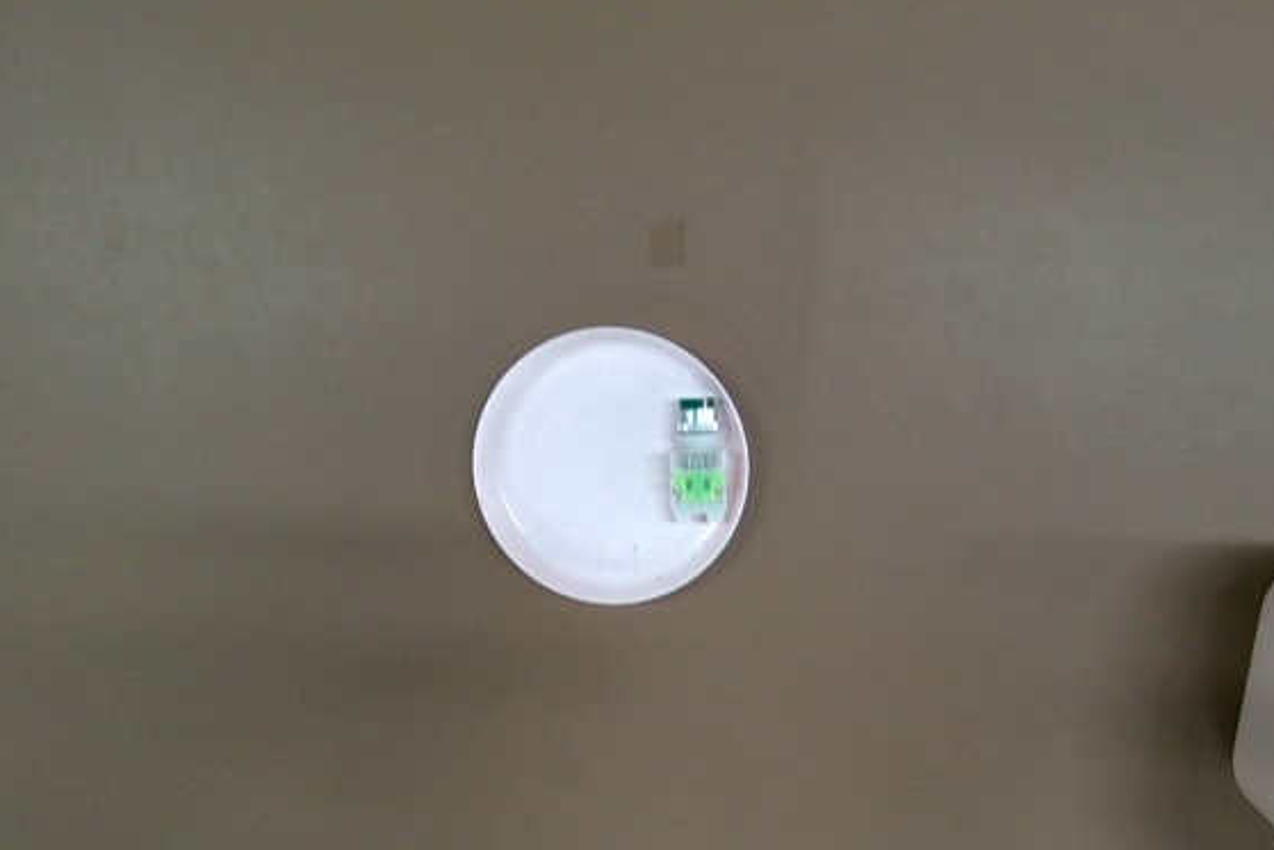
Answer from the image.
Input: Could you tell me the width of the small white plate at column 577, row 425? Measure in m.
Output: 0.186
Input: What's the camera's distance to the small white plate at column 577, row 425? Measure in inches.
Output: 23.6
